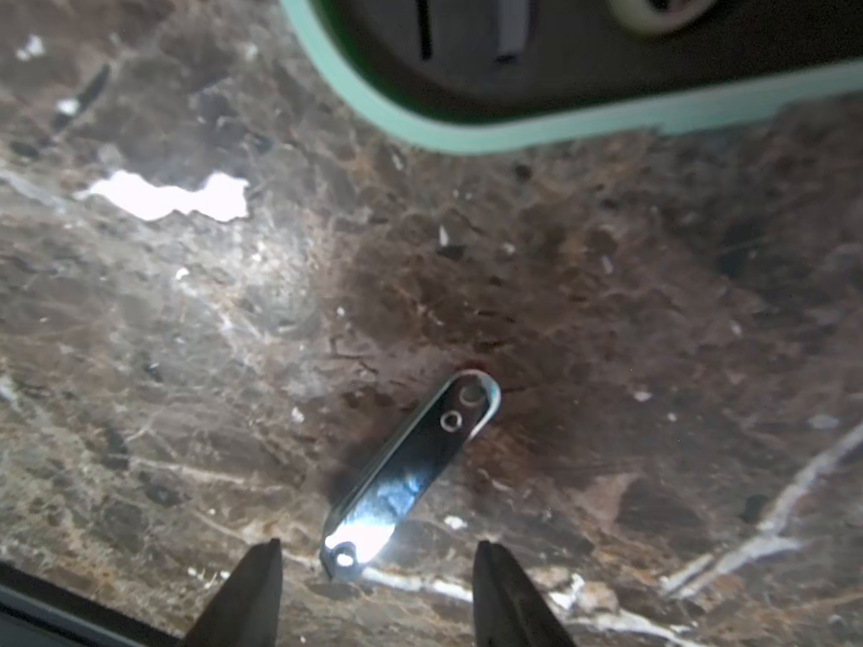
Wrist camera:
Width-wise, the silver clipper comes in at 0.013 m.
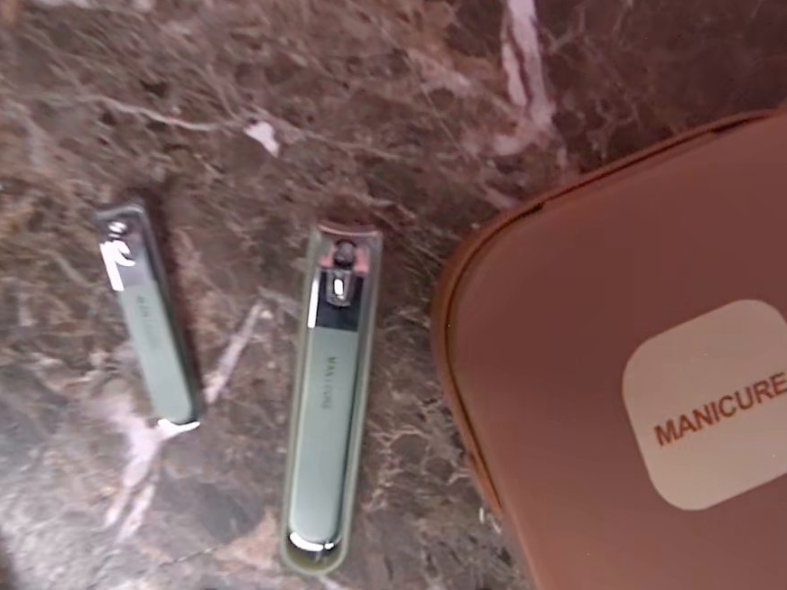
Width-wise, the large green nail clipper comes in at 0.018 m.
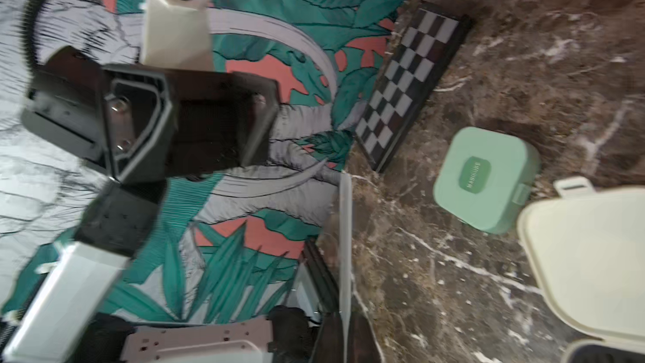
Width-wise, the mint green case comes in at 0.108 m.
